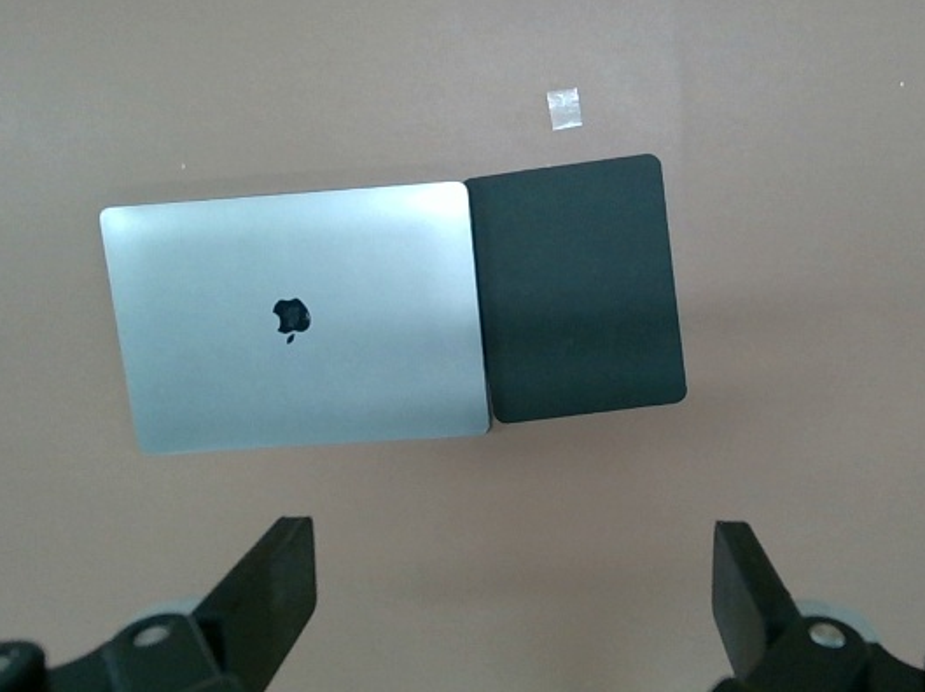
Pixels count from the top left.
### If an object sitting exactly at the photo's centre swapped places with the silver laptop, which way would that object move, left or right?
Left

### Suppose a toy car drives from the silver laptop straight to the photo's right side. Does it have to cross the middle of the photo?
Yes

